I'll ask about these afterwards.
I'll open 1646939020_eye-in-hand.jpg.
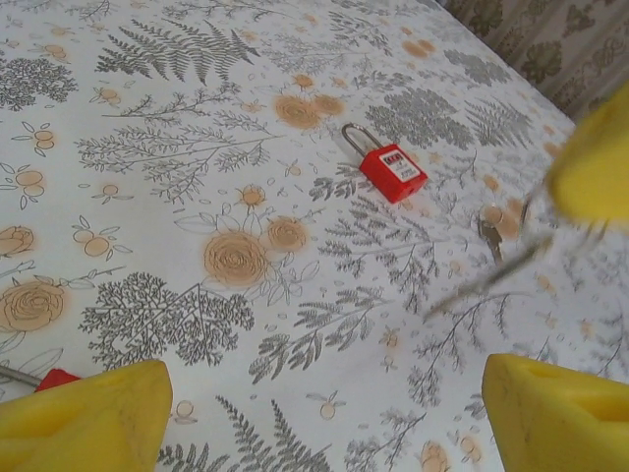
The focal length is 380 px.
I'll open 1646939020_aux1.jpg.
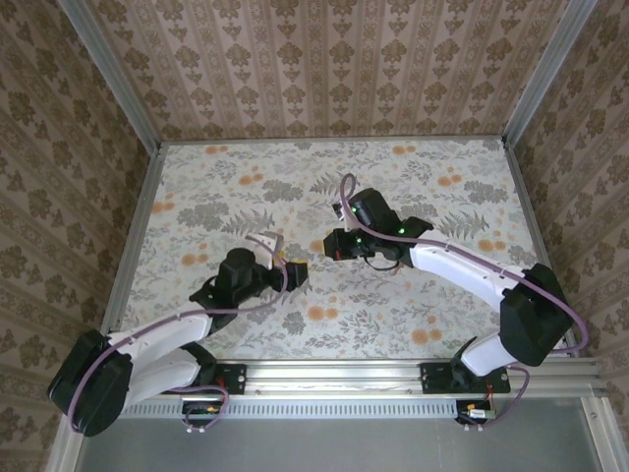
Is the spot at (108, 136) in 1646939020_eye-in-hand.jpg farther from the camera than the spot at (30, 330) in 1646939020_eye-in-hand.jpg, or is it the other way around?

The spot at (108, 136) in 1646939020_eye-in-hand.jpg.

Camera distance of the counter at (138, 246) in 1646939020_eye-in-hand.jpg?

0.222m.

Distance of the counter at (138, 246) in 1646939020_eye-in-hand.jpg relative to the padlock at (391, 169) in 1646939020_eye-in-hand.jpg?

0.201m.

